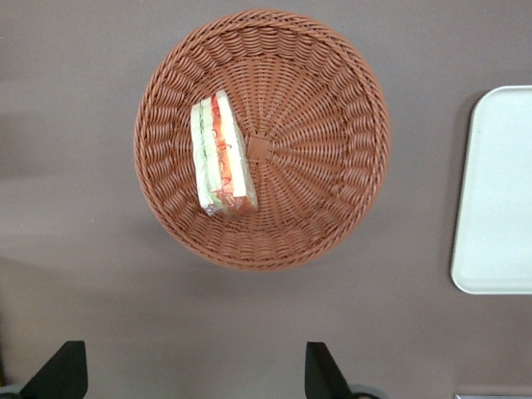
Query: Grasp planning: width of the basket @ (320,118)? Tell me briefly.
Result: Best guess: 291 millimetres.
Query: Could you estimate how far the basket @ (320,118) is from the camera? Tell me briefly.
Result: Somewhere near 450 millimetres.
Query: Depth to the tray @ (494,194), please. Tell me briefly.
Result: 476 millimetres.
